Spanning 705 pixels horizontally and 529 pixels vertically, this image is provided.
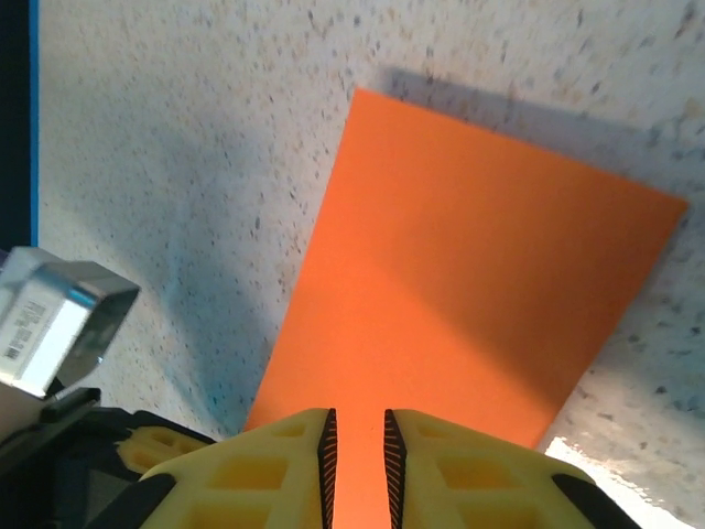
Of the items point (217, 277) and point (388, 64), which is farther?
point (217, 277)

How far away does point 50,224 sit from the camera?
0.440 m

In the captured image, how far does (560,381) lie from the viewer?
0.350 ft

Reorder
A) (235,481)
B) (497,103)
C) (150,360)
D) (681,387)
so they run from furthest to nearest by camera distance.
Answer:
(150,360), (497,103), (681,387), (235,481)

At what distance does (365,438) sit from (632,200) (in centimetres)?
10.5

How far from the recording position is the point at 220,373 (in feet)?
0.748

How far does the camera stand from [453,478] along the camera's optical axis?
7.0 centimetres

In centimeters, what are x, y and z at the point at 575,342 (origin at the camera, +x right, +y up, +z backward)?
(5.3, -1.8, -10.3)

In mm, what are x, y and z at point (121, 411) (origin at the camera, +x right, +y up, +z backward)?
(-101, -62, -185)

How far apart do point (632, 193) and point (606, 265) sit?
0.054 ft

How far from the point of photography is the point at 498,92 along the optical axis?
117mm

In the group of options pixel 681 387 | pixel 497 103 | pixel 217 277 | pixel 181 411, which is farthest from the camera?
pixel 181 411

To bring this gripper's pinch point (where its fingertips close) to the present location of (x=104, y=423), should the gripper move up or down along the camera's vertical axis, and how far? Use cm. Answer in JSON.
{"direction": "down", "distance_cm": 2.7}

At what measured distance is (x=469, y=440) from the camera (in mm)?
73

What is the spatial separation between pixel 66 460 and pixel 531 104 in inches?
7.31

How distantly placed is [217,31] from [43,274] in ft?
0.454

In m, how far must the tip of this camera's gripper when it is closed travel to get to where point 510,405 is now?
0.045

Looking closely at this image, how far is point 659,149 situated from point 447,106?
5.6 cm

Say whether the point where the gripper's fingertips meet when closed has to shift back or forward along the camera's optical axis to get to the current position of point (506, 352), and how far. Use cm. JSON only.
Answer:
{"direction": "forward", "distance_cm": 2.0}

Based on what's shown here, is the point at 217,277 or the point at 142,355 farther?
the point at 142,355

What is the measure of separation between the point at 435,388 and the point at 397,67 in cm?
10.1

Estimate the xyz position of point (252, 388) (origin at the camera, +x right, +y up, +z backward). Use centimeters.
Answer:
(-4.9, -5.8, -20.9)

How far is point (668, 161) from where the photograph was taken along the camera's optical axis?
0.305ft

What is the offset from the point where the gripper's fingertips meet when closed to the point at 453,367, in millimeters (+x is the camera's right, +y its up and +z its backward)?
(27, 7, -29)

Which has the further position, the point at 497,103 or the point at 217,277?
the point at 217,277

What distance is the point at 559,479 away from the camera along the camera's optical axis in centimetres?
6.0

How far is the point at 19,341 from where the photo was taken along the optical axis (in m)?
0.142
